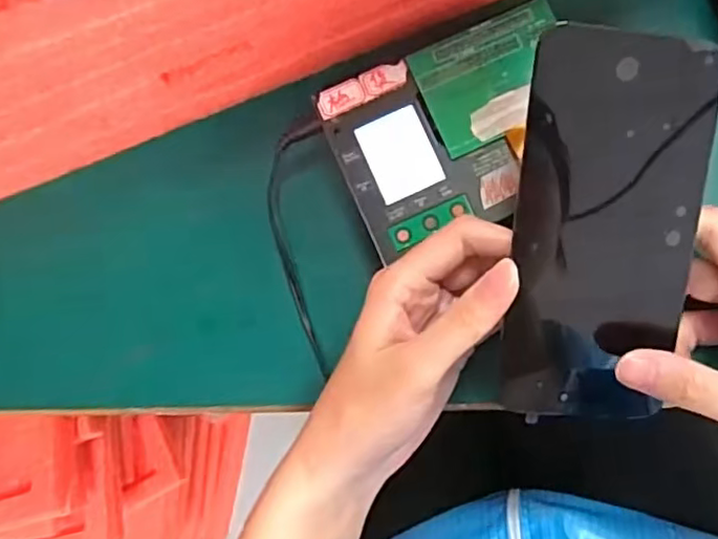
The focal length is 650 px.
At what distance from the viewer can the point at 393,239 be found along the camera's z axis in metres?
0.303

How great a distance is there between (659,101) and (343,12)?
155mm

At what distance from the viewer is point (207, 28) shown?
0.948 ft

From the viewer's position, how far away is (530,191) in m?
0.243

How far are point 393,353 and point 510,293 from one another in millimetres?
54

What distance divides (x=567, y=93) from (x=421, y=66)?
9.5cm

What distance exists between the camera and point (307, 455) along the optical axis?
0.287 metres

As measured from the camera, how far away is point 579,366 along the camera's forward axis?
0.879 feet

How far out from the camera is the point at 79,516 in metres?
0.658

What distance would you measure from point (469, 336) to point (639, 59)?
126 mm

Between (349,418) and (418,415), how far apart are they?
1.09 inches

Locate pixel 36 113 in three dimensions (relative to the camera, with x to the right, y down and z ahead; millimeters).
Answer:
(-136, -70, 318)

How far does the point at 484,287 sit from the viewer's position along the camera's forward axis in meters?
0.255

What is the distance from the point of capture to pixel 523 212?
0.246 meters

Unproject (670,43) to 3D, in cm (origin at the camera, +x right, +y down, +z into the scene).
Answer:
(11.7, -8.5, 22.0)

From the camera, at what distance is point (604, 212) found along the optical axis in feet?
0.795

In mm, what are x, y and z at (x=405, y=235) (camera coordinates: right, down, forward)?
(24, -16, 303)
